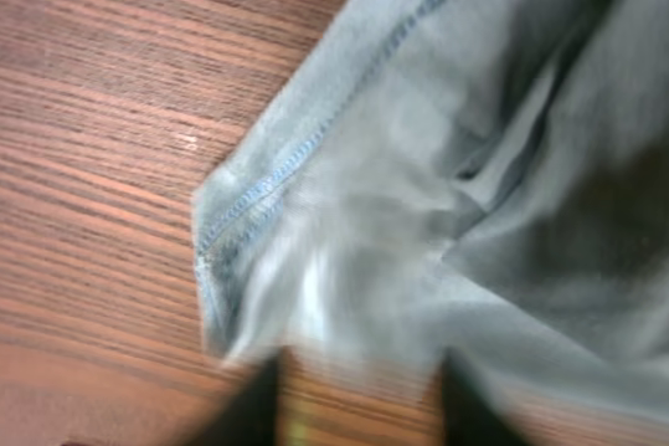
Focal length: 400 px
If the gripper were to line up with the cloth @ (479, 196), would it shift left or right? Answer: Right
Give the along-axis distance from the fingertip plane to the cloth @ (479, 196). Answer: About 2.5 centimeters
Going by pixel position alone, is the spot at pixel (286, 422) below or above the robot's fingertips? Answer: Below
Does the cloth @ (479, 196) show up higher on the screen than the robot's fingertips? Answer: Yes
